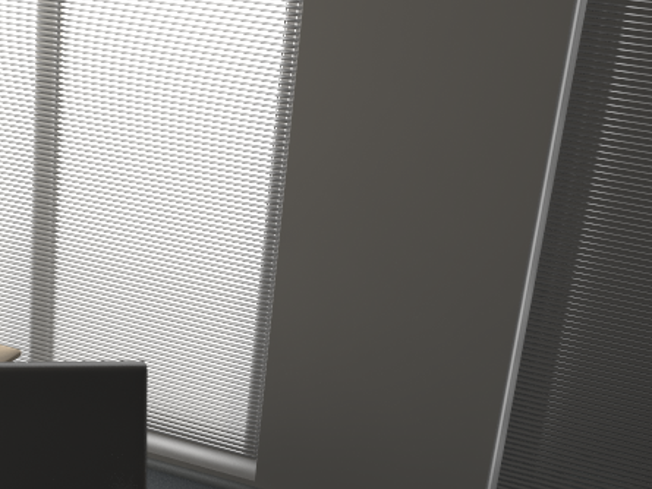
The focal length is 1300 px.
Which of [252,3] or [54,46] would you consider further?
[54,46]

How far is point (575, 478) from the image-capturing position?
4297mm

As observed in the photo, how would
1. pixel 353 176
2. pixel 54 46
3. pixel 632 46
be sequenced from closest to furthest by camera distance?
pixel 632 46, pixel 353 176, pixel 54 46

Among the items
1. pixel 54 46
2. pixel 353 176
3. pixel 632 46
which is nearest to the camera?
pixel 632 46

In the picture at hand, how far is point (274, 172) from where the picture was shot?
4.35m

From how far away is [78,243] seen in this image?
15.3 ft

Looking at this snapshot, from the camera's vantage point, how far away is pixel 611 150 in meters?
3.98

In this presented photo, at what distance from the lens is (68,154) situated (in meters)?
4.57

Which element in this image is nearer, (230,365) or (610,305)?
(610,305)

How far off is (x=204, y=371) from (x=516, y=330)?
1128 mm

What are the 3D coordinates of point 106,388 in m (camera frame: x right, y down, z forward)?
(-0.52, 0.34, 3.02)

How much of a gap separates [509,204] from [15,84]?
1860 millimetres

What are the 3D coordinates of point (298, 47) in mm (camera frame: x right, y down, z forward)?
(-95, -633, 4280)

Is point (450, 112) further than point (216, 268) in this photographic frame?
No

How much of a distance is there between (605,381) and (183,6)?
1.80 meters

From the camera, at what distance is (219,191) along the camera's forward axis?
443cm

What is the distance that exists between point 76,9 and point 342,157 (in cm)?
106

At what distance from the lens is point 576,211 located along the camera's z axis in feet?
13.3

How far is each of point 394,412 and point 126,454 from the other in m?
1.50

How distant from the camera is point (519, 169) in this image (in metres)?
4.02

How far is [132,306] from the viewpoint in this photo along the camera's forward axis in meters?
4.65

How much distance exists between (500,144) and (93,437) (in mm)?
1641

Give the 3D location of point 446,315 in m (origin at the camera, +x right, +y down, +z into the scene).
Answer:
(0.38, 0.23, 4.21)
